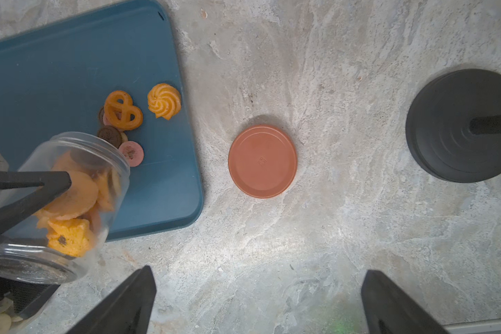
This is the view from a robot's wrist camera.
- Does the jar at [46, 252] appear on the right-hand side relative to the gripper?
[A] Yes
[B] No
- B
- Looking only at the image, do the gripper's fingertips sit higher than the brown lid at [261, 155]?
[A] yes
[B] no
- B
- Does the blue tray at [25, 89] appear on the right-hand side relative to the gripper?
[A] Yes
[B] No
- B
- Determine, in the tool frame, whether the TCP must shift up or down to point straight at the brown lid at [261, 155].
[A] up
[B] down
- B
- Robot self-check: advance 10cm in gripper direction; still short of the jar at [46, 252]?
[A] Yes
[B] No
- B
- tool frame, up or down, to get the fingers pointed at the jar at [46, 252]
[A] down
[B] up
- A
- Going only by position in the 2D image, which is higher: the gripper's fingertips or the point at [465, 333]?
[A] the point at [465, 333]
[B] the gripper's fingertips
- B
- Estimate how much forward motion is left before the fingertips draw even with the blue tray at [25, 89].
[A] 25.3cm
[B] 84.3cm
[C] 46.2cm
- A
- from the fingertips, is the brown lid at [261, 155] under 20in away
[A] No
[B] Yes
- B
